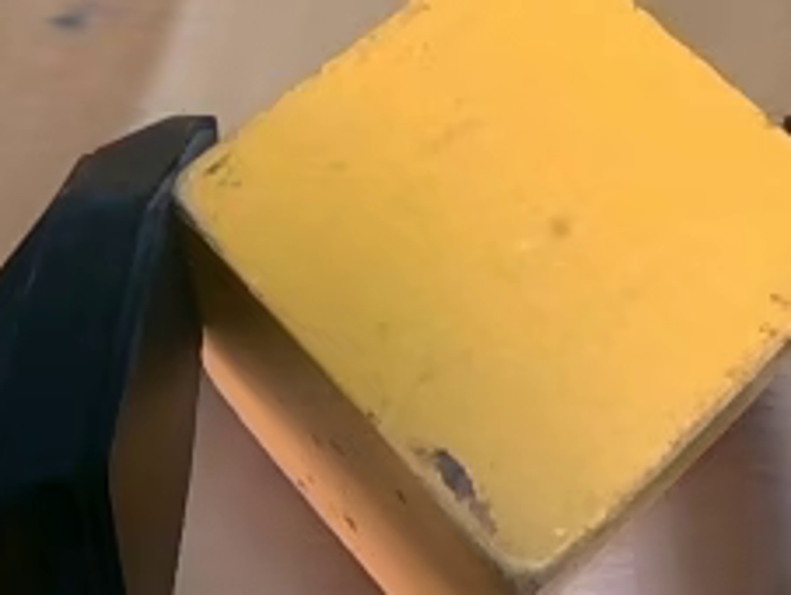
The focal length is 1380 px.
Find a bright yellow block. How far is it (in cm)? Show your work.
Position in the image: (516, 257)
Edge pixels: (312, 77), (680, 456)
Size in pixels = √((680 - 312)² + (456 - 77)²) = 528 px
Real size ≈ 3.7 cm
Depth = focal length × real size / size in pixels = 1380 × 3.7 / 528 = 9.7 cm
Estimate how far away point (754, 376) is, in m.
0.092
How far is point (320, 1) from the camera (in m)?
0.154
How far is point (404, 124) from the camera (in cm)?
9.9
